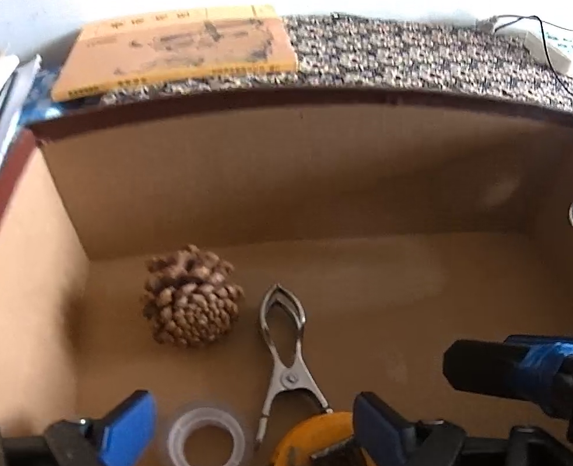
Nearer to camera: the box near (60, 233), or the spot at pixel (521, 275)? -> The box near (60, 233), it seems.
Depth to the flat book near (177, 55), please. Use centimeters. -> About 42.5 centimeters from the camera.
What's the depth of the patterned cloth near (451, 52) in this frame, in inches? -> That's 19.7 inches.
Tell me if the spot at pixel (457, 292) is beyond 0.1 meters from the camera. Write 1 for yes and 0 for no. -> 1
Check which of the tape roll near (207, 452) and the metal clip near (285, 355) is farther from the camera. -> Farther: the metal clip
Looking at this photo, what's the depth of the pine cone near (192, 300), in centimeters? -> Its depth is about 19.3 centimeters.
